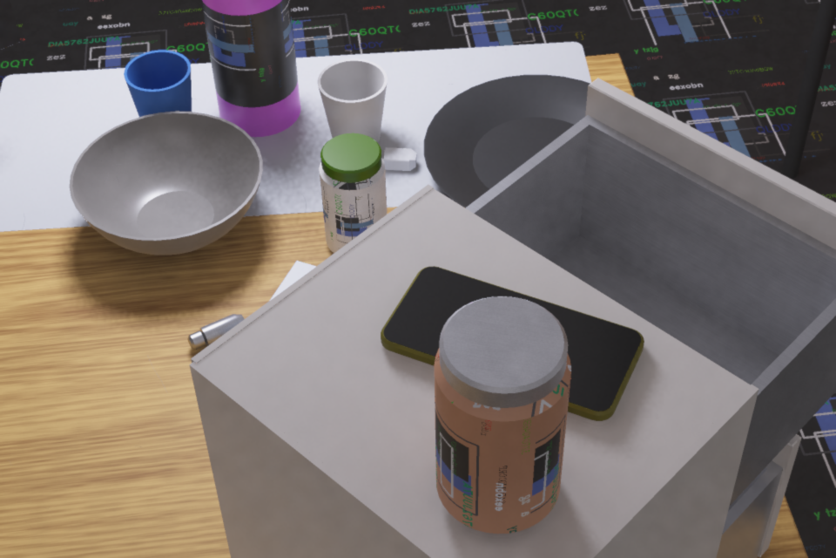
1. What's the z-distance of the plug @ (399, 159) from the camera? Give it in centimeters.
approximately 140.1 cm
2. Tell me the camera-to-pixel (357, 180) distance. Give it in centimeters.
approximately 124.7 cm
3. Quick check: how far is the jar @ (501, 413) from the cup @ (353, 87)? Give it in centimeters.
approximately 82.5 cm
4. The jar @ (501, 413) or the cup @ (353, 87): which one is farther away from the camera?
the cup
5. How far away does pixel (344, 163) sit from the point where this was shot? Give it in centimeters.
approximately 124.7 cm
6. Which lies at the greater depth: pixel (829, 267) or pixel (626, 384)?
pixel (829, 267)
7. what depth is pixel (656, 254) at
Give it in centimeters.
approximately 105.6 cm
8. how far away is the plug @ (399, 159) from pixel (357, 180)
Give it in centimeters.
approximately 16.2 cm
